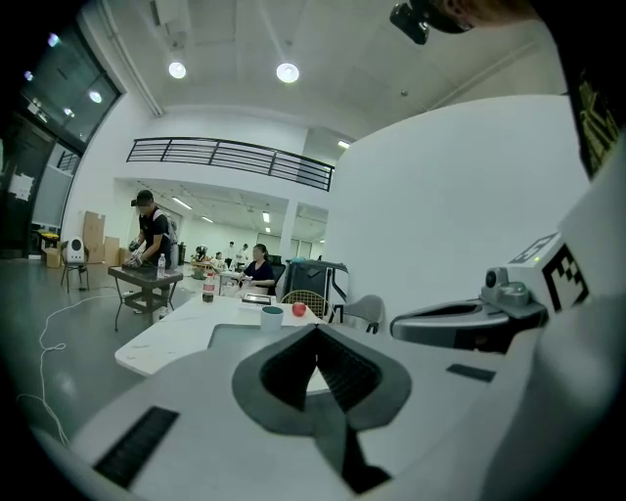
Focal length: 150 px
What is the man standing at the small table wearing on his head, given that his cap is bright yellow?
His cap is black, not yellow
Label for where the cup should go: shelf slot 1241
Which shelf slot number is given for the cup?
Slot 1241
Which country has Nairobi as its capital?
Kenya
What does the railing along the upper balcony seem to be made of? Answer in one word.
Metal
From the spot at (325,190), how far is the spot at (314,309), in m? No need to be exact. Leave out the unit.
2.8
What's the spatial distance between the cup @ (271,315) and the spot at (310,277), in m? No need to be exact. Leave out the unit.
1.2
Taking the cup @ (271,315) as the closer one, how much farther is the spot at (205,294), in m? No need to be exact. Leave out the unit.
0.2
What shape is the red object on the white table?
Round, like a ball
